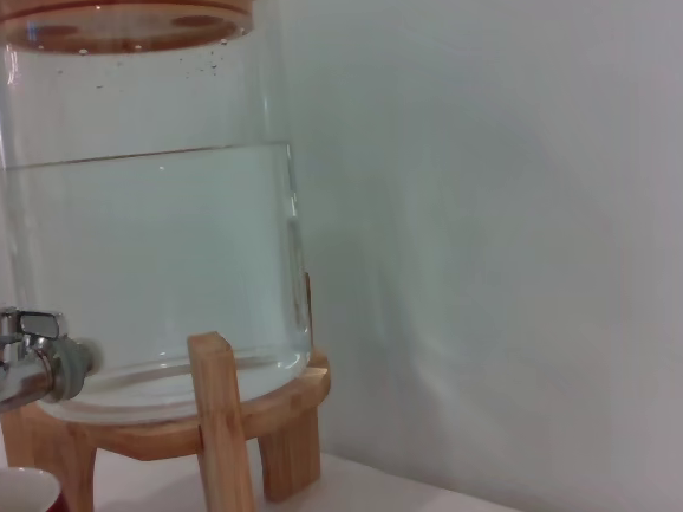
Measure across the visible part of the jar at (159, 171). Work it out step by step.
True size ≈ 13.9 cm
Edges: (4, 189), (292, 157)
Apparent size = √((292 − 4)² + (189 − 157)²) = 290 px
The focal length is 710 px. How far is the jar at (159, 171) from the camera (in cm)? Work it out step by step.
Depth = focal length × true size / apparent size = 710 × 13.9 / 290 = 34.0 cm
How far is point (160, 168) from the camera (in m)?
0.325
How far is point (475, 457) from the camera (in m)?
0.453
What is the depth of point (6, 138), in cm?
33.7
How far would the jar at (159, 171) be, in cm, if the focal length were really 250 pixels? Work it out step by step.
Depth = focal length × true size / apparent size = 250 × 13.9 / 290 = 12.0 cm
